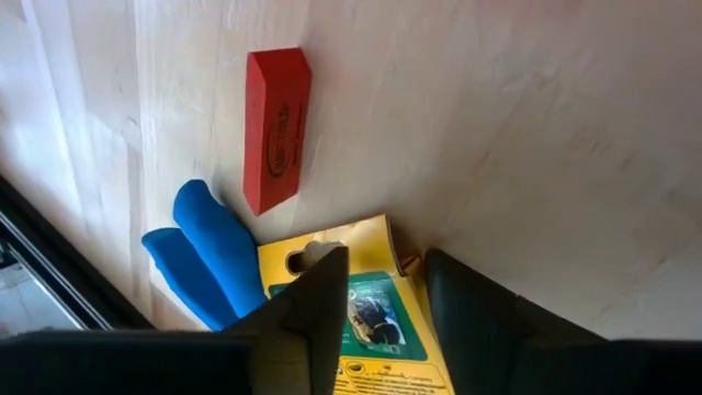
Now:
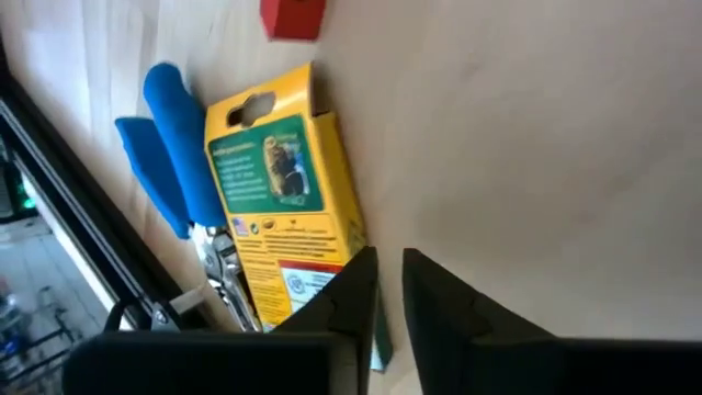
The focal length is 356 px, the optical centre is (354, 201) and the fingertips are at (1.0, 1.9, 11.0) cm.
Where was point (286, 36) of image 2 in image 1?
[270, 206]
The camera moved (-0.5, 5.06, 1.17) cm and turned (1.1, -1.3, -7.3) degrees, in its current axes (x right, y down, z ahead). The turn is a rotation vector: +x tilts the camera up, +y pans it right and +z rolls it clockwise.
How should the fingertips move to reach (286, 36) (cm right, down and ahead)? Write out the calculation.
Same point in image 1: (270, 206)
Lens distortion: small
Corrected for the turn = (270, 206) rotated by (-1.1, 1.3, 7.3) degrees = (278, 203)
Disparity in y = 203 - 36 = 167 px
Pixels from centre = 203 - 201 = 2 px
Depth = (focal length * move down - pixels from centre * move ahead) / disparity = (356 * 5.06 - 2 * 1.17) / 167 = (1801.36 - 2.34) / 167 = 1799.02 / 167 = 10.8 cm
Right of the camera = (x - centre x) * depth / focal length = (286 - 354) * 10.8 / 356 = -2.1 cm
Down from the camera = (y - centre y) * depth / focal length = (36 - 201) * 10.8 / 356 = -5.0 cm
Offset = (right, down, depth) - fingertips = (-2.1, -5.0, 10.8) - (1.0, 1.9, 11.0) = (-3.1, -6.9, -0.2) cm
Between the fingers? no
